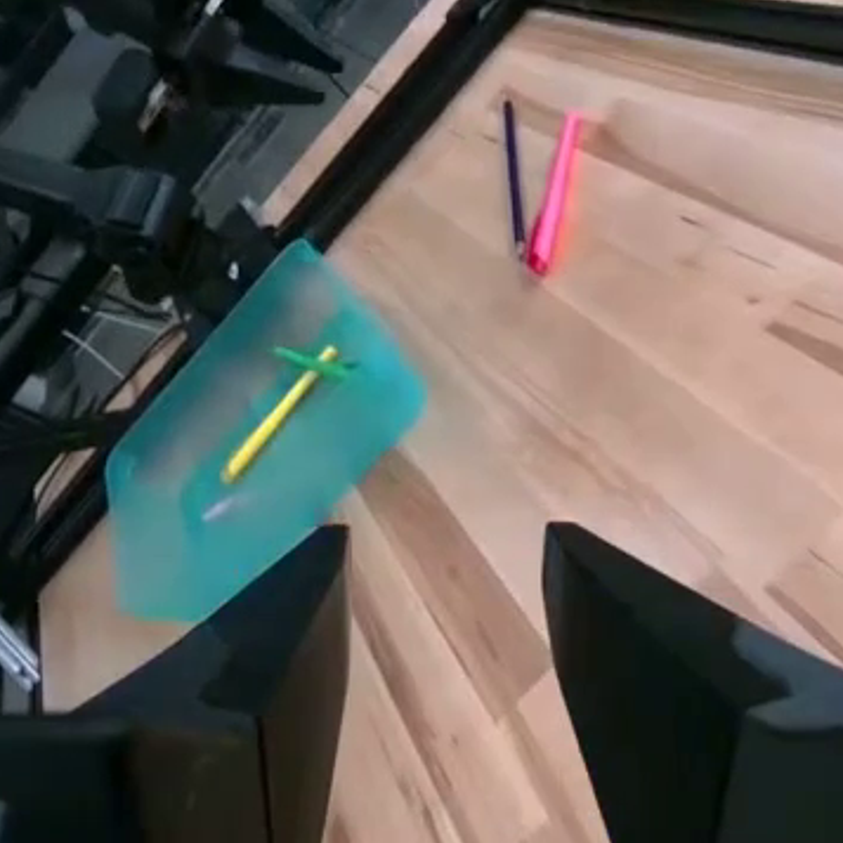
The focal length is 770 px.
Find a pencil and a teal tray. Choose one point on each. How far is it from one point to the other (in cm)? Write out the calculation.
Pencil: at (268, 426), depth ≈ 60.8 cm
Teal tray: at (206, 530), depth ≈ 61.2 cm
Difference across the image ≈ 9.7 cm
Depth difference = 61.2 - 60.8 = 0.4 cm
Total distance = √(difference across the image² + depth difference²) = √(9.7² + 0.4²) = 9.7 cm
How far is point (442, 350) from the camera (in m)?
0.523
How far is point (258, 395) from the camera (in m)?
0.645
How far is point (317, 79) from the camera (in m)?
0.475
